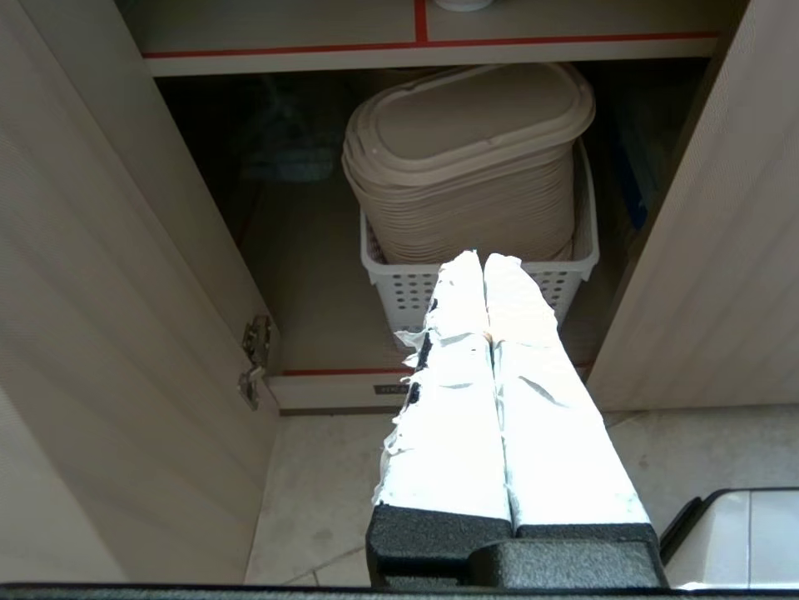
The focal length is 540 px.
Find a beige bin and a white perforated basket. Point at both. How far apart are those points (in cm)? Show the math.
Beige bin: at (459, 138), depth ≈ 50.7 cm
White perforated basket: at (404, 282), depth ≈ 60.7 cm
Difference across the image ≈ 14.2 cm
Depth difference = 60.7 - 50.7 = 10.0 cm
Straight-line distance = √(difference across the image² + depth difference²) = √(14.2² + 10.0²) = 17.4 cm
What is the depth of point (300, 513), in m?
0.707
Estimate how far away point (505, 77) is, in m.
0.534
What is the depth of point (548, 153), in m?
0.521
